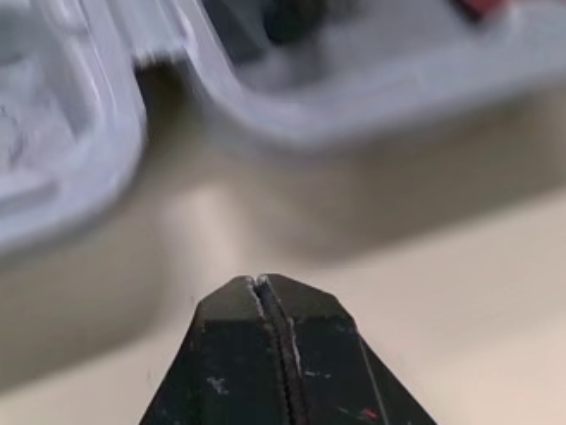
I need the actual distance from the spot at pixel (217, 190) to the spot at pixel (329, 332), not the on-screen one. 3.0 centimeters
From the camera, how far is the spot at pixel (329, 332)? 8.1 centimeters
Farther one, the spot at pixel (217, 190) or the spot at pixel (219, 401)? the spot at pixel (217, 190)
